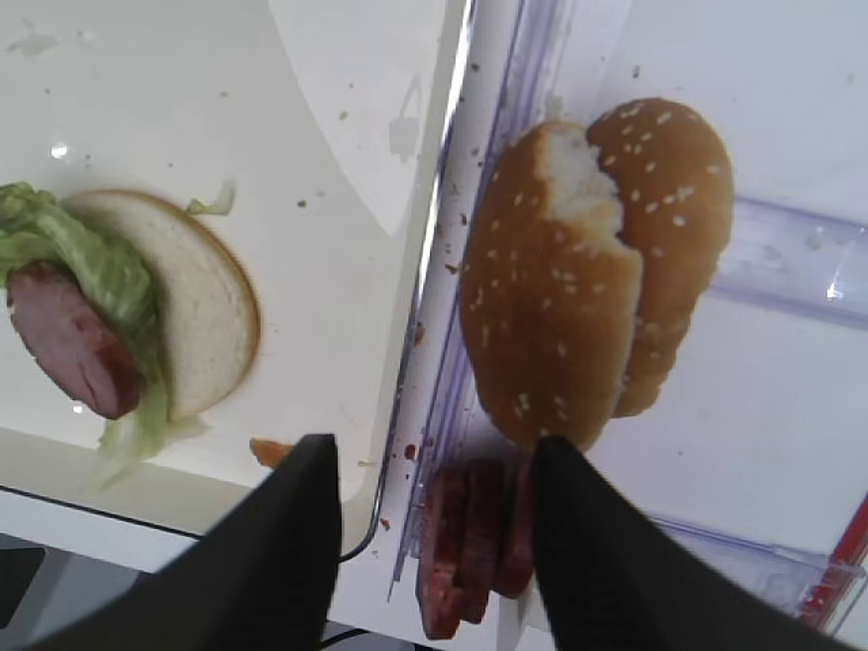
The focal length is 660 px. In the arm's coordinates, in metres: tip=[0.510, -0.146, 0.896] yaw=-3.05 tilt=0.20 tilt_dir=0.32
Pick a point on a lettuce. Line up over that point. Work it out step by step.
Lettuce: pixel (37, 231)
Going straight down, the gripper lands at: (473, 356)
Error right in the image ≈ -0.142 m
Error up in the image ≈ 0.014 m
Image right, in the arm's axes = (cos(yaw), sin(yaw)) = (cos(-3.05), sin(-3.05)) = (-0.996, -0.091)
Image up, in the arm's axes = (-sin(yaw), cos(yaw)) = (0.091, -0.996)
Move = error right · image right + error up · image up = -0.142 · (-0.996, -0.091) + 0.014 · (0.091, -0.996) = (0.143, -0.001) m
Target = tip + move = (0.510, -0.146) + (0.143, -0.001) = (0.653, -0.147) m
Length of the move = √(0.143² + (-0.001)²) = 0.143 m
Lined up before the move (within 0.02 m)? 0.143 ≥ 0.02, so no
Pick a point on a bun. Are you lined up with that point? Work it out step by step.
Bun: pixel (549, 278)
Going straight down, the gripper lands at: (473, 356)
Error right in the image ≈ 0.018 m
Error up in the image ≈ 0.029 m
Image right, in the arm's axes = (cos(yaw), sin(yaw)) = (cos(-3.05), sin(-3.05)) = (-0.996, -0.091)
Image up, in the arm's axes = (-sin(yaw), cos(yaw)) = (0.091, -0.996)
Move = error right · image right + error up · image up = 0.018 · (-0.996, -0.091) + 0.029 · (0.091, -0.996) = (-0.015, -0.031) m
Target = tip + move = (0.510, -0.146) + (-0.015, -0.031) = (0.495, -0.177) m
Length of the move = √((-0.015)² + (-0.031)²) = 0.034 m
Lined up (within 0.02 m)? 0.034 ≥ 0.02, so no
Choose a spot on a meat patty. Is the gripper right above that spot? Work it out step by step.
Meat patty: pixel (71, 342)
Going straight down, the gripper lands at: (473, 356)
Error right in the image ≈ -0.139 m
Error up in the image ≈ -0.024 m (as if seen from straight overhead; perspective puts the point's pixel above the landing spot)
Image right, in the arm's axes = (cos(yaw), sin(yaw)) = (cos(-3.05), sin(-3.05)) = (-0.996, -0.091)
Image up, in the arm's axes = (-sin(yaw), cos(yaw)) = (0.091, -0.996)
Move = error right · image right + error up · image up = -0.139 · (-0.996, -0.091) + (-0.024) · (0.091, -0.996) = (0.136, 0.037) m
Target = tip + move = (0.510, -0.146) + (0.136, 0.037) = (0.646, -0.109) m
Length of the move = √(0.136² + 0.037²) = 0.141 m
Lined up (within 0.02 m)? 0.141 ≥ 0.02, so no
